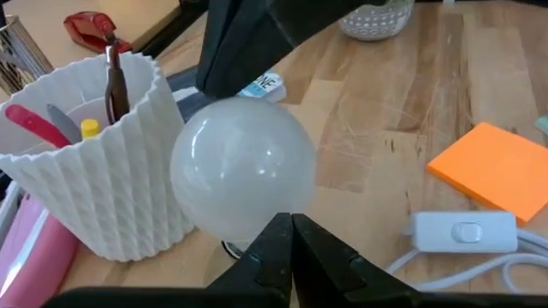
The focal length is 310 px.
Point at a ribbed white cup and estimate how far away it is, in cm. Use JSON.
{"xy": [85, 161], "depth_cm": 16.9}
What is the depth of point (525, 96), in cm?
29.4
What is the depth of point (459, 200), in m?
0.234
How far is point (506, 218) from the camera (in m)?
0.193
